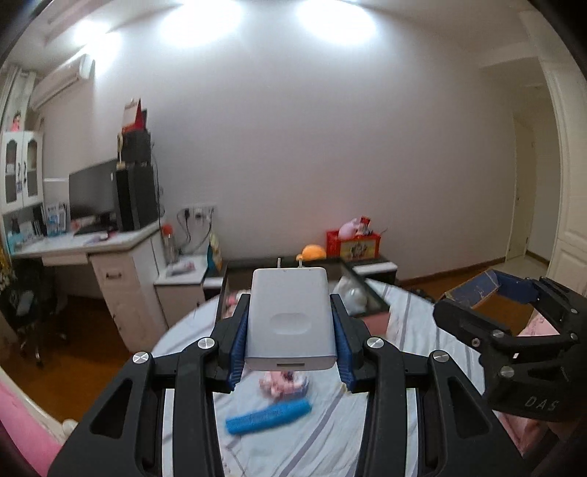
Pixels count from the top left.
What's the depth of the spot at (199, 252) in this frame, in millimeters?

1461 millimeters

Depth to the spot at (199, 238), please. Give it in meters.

1.438 meters

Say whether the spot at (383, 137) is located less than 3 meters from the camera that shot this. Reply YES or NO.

YES

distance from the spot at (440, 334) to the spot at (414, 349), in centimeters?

7.1 centimeters

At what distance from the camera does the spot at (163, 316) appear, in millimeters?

1172 millimeters

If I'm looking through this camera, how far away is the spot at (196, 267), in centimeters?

128.7 centimeters

